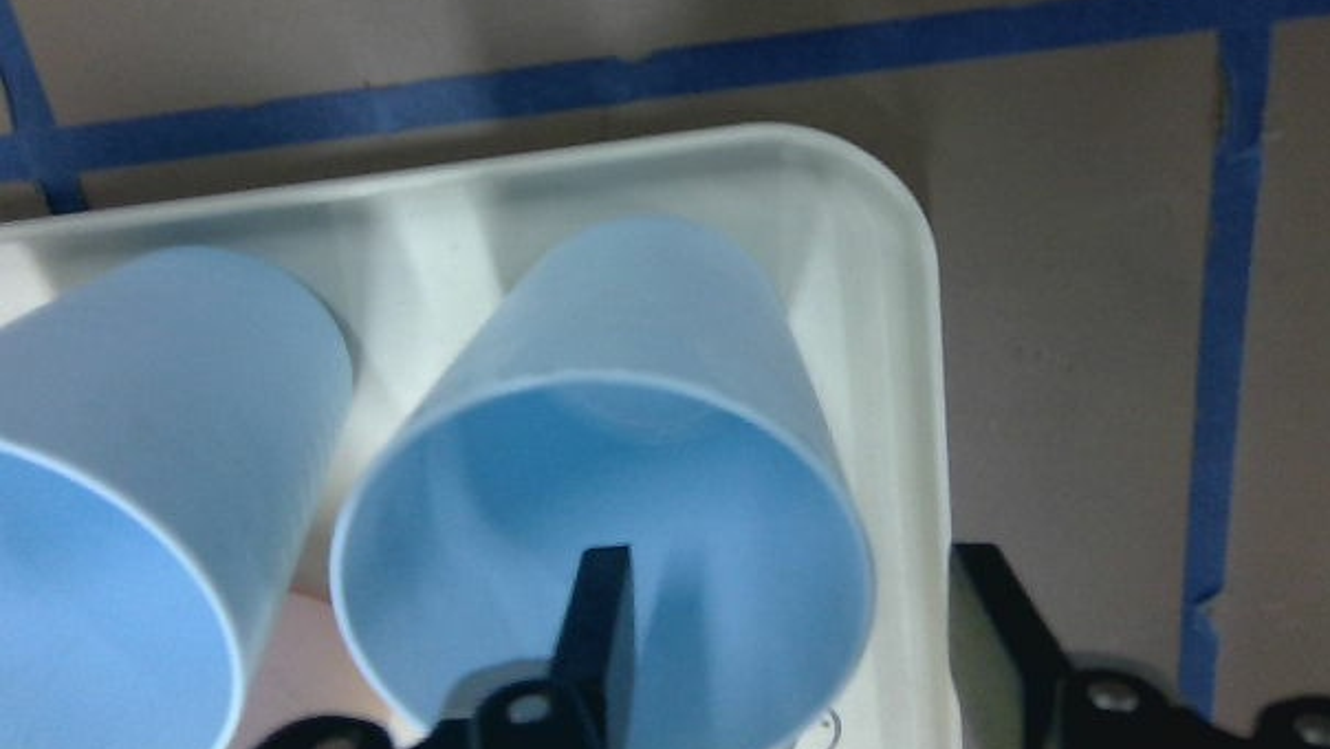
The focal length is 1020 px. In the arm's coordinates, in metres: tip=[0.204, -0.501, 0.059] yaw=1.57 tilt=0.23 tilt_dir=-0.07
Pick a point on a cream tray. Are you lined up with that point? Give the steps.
Cream tray: at (895, 232)
Going straight down, the gripper lands at: (790, 601)
Offset right in the image ≈ 0.024 m
Offset up in the image ≈ 0.038 m
Image right, in the arm's axes = (cos(yaw), sin(yaw)) = (cos(1.57), sin(1.57)) = (0.001, 1.000)
Image up, in the arm's axes = (-sin(yaw), cos(yaw)) = (-1.000, 0.001)
Move = offset right · image right + offset up · image up = 0.024 · (0.001, 1.000) + 0.038 · (-1.000, 0.001) = (-0.038, 0.024) m
Target = tip + move = (0.204, -0.501) + (-0.038, 0.024) = (0.166, -0.477) m
Length of the move = √((-0.038)² + 0.024²) = 0.045 m
Lined up (within 0.02 m)? 0.045 ≥ 0.02, so no
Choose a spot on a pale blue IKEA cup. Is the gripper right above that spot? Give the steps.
Pale blue IKEA cup: at (615, 432)
Going straight down, the gripper lands at: (790, 601)
Offset right in the image ≈ -0.035 m
Offset up in the image ≈ -0.007 m (as if seen from straight overhead; perspective puts the point's pixel above the landing spot)
Image right, in the arm's axes = (cos(yaw), sin(yaw)) = (cos(1.57), sin(1.57)) = (0.001, 1.000)
Image up, in the arm's axes = (-sin(yaw), cos(yaw)) = (-1.000, 0.001)
Move = offset right · image right + offset up · image up = -0.035 · (0.001, 1.000) + (-0.007) · (-1.000, 0.001) = (0.007, -0.035) m
Target = tip + move = (0.204, -0.501) + (0.007, -0.035) = (0.211, -0.536) m
Length of the move = √(0.007² + (-0.035)²) = 0.036 m
Lined up (within 0.02 m)? 0.036 ≥ 0.02, so no
